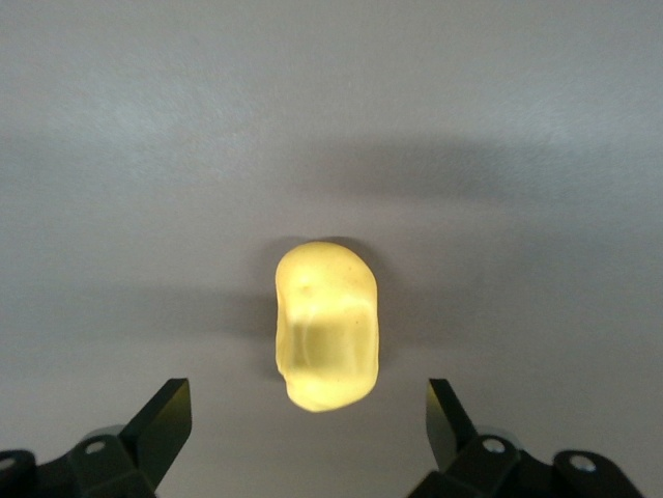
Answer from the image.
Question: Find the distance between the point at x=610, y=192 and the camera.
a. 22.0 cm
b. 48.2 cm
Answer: a

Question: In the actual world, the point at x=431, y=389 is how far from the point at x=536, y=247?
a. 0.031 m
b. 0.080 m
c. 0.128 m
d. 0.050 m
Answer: c

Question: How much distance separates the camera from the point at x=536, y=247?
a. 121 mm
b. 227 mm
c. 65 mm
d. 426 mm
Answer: b

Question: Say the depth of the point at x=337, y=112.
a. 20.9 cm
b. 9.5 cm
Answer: a

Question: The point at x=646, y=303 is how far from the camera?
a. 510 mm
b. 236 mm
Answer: b

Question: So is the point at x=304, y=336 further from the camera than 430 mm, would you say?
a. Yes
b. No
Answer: b

